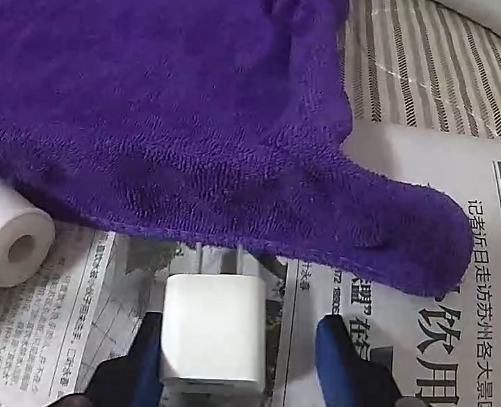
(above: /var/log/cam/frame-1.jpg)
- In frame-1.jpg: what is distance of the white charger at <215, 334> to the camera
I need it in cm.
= 10
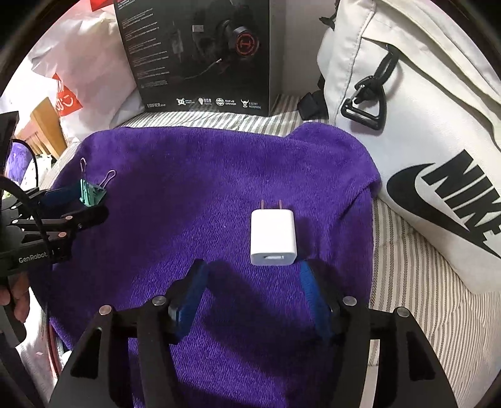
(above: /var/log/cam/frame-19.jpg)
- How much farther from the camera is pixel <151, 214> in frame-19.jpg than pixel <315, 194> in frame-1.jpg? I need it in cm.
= 3
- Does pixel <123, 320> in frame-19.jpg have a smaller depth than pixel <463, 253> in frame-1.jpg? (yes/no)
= yes
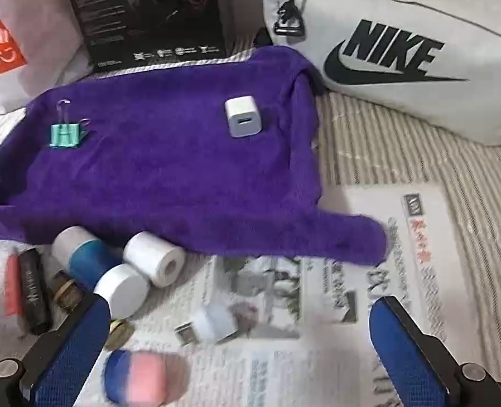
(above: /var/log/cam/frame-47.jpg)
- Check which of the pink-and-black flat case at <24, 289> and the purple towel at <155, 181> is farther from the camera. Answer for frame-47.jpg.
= purple towel
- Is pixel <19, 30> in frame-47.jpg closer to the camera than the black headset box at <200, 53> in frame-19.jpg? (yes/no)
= no
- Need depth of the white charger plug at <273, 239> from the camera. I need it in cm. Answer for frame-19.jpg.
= 11
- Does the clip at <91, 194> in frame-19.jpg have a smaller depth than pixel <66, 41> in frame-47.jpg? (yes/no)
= yes
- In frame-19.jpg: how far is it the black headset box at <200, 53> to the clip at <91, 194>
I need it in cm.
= 20
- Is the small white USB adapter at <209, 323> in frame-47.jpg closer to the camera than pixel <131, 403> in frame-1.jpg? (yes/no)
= no
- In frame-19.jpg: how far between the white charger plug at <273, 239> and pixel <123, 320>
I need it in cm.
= 9
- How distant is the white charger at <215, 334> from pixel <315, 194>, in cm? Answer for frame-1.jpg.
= 5
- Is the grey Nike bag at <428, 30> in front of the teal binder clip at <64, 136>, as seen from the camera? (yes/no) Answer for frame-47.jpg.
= yes
